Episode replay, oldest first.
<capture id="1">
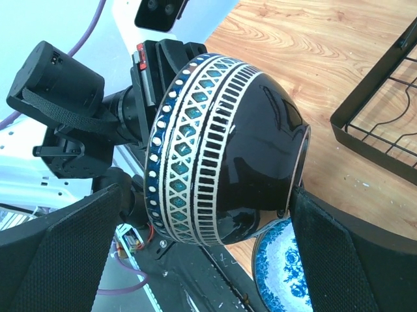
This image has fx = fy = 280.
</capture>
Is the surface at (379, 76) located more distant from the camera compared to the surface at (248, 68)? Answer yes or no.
Yes.

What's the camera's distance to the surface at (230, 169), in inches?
4.7

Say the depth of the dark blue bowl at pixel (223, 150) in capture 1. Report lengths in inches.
4.6

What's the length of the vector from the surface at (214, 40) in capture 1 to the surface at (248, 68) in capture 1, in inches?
24.4

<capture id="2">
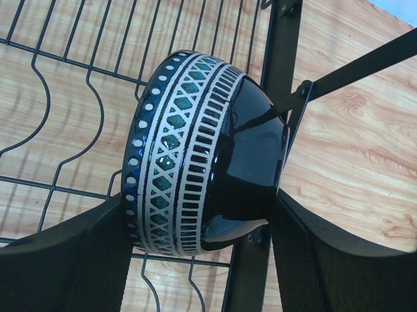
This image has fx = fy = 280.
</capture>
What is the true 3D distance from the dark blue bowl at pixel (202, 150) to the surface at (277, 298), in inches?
8.4

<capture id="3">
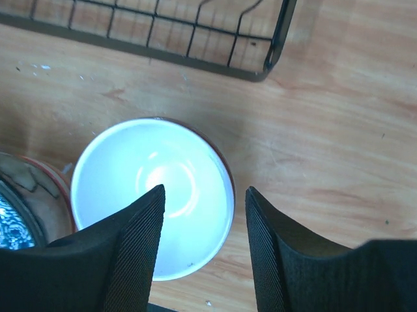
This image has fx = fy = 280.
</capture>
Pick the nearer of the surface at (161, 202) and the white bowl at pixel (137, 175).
surface at (161, 202)

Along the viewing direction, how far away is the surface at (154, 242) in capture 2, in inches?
4.6

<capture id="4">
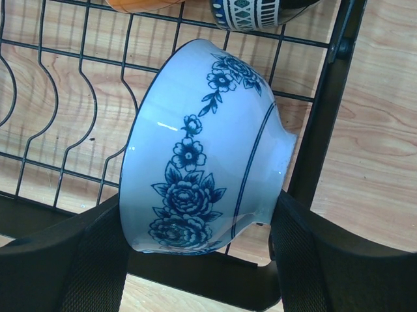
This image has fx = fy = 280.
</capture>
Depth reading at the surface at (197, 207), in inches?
3.9

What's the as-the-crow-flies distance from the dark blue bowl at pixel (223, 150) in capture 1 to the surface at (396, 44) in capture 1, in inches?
15.4

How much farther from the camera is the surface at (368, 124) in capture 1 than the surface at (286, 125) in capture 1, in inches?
11.0

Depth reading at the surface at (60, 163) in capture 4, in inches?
9.9

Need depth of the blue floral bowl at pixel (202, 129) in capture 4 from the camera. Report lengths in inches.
3.7

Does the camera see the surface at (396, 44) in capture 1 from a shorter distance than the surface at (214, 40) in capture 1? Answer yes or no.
Yes.

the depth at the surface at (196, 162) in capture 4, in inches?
3.7

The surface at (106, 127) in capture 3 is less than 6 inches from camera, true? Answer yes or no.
No.

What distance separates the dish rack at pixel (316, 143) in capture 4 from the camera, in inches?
6.2

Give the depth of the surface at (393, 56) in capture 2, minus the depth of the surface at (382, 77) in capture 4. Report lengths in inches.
-3.1

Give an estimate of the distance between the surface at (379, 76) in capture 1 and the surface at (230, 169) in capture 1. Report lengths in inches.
15.0

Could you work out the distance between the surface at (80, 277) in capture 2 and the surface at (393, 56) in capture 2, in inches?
5.6

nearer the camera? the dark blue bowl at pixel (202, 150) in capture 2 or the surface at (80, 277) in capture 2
surface at (80, 277) in capture 2

